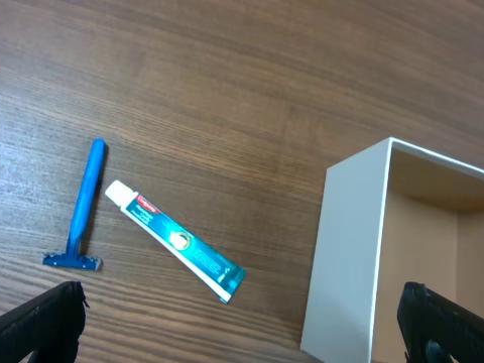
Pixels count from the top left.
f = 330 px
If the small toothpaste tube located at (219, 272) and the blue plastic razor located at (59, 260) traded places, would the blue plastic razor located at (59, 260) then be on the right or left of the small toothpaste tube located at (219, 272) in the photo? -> Right.
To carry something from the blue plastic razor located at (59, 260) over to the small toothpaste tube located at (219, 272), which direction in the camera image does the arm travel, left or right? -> Right.
